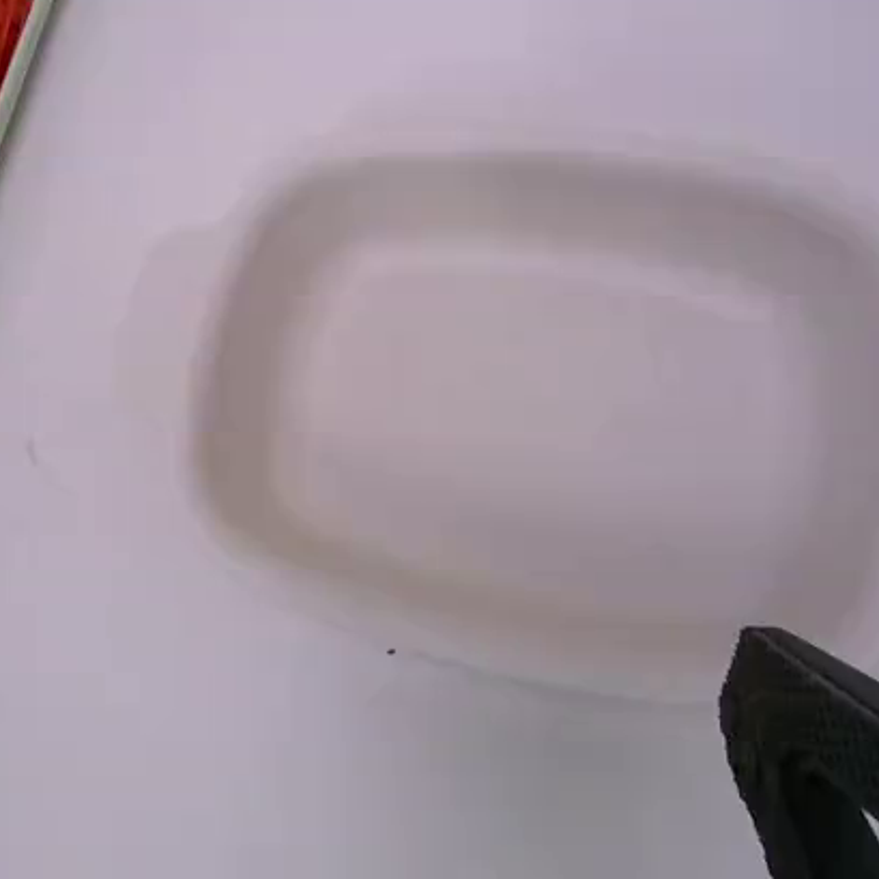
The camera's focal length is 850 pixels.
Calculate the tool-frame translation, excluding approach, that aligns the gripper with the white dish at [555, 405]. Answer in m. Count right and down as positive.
(0.070, 0.048)

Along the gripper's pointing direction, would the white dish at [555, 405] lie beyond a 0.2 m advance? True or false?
false

